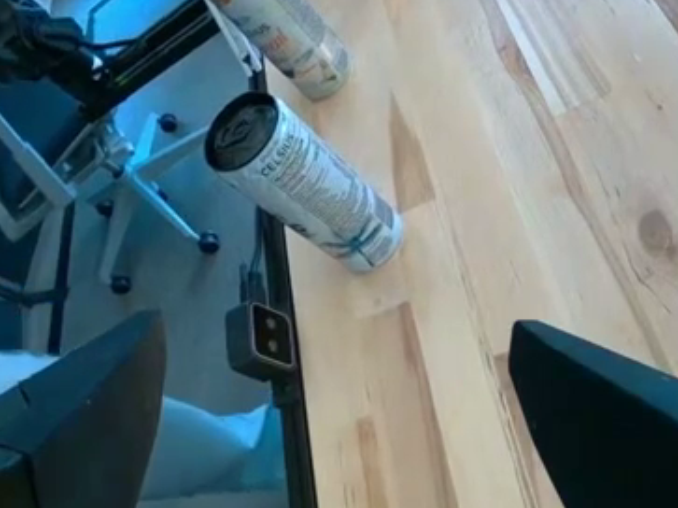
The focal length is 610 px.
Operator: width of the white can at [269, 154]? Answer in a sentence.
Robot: Width-wise, the white can at [269, 154] comes in at 0.054 m.
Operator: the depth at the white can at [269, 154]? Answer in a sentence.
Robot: The white can at [269, 154] appears at a camera distance of 0.344 m.
